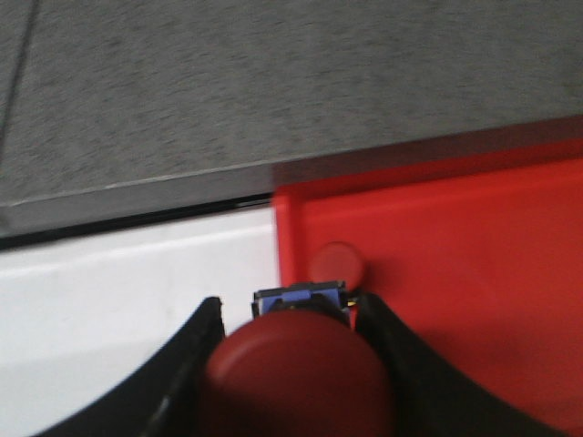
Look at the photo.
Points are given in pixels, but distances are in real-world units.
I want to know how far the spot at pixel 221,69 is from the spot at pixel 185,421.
13.1 in
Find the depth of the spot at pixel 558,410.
12.7 in
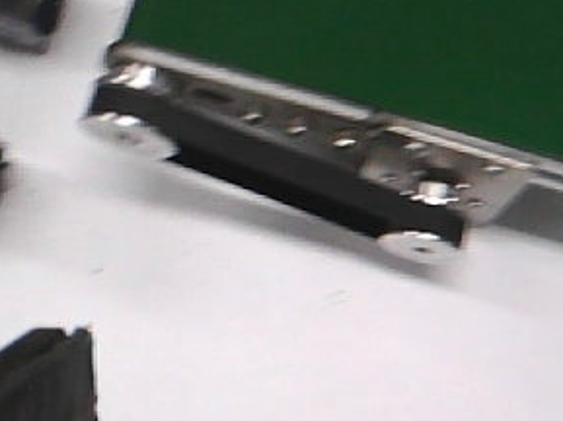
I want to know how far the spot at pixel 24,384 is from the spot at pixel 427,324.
9.8 in
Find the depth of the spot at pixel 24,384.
3.8 in
